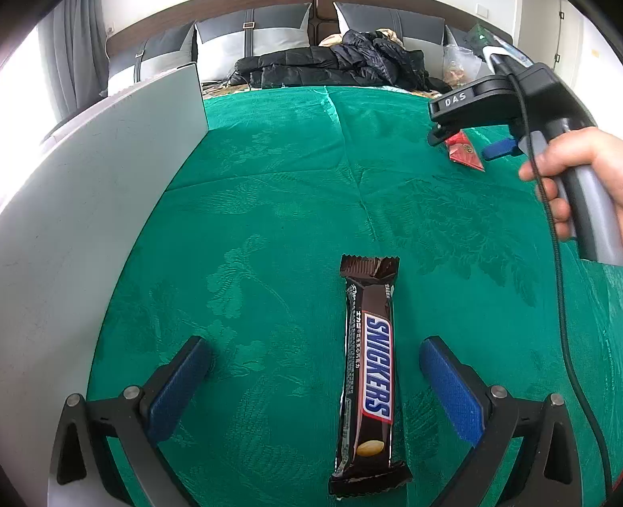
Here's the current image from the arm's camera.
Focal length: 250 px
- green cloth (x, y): 270,201
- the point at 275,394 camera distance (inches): 3.8
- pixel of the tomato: no tomato in view
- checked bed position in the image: no checked bed in this image
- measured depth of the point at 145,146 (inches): 6.2
